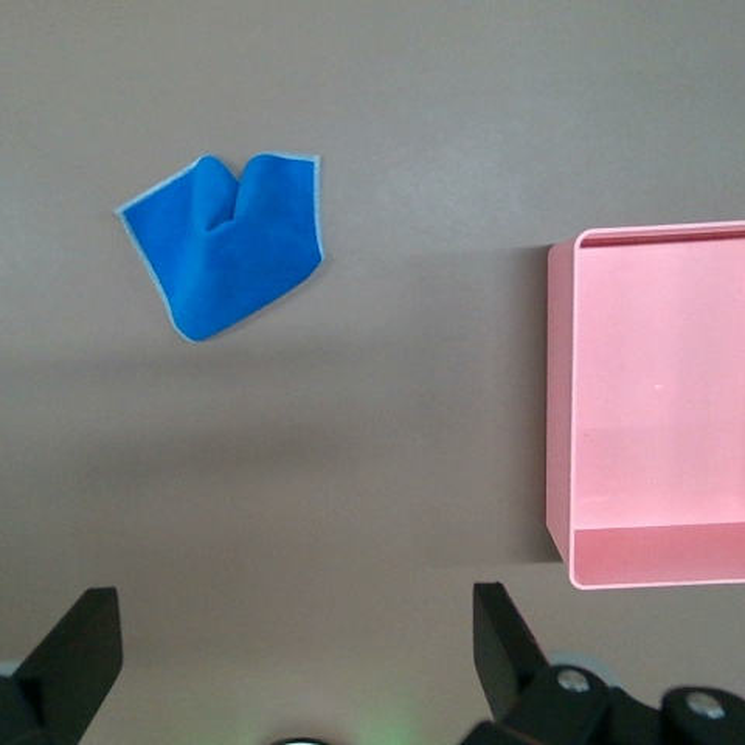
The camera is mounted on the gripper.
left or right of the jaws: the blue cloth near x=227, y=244 left
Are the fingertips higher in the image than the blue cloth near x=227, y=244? no
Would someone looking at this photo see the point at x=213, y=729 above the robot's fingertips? no
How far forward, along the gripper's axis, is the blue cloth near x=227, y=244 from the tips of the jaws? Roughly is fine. 38 centimetres
